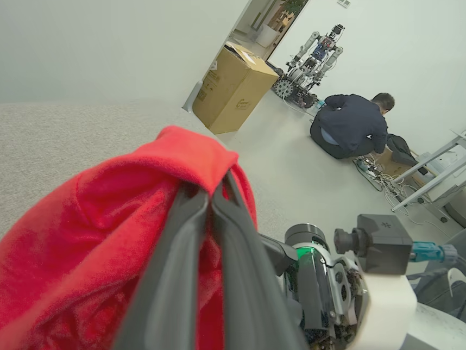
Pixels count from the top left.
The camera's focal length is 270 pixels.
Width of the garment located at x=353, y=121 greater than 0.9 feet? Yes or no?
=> Yes.
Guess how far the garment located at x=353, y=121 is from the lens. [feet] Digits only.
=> 6.6
